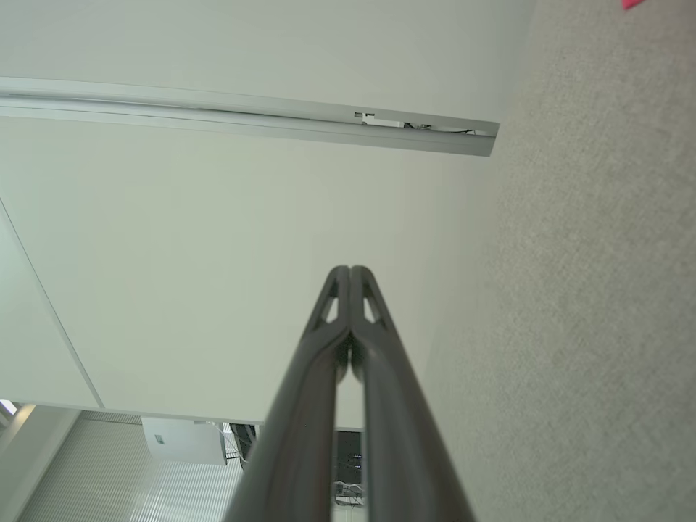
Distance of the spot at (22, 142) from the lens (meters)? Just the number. 0.679
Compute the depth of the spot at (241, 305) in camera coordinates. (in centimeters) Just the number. 89.1
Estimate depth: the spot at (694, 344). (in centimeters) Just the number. 13.1
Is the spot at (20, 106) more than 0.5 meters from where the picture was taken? Yes.
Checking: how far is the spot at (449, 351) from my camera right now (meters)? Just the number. 0.427
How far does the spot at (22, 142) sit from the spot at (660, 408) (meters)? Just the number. 0.980
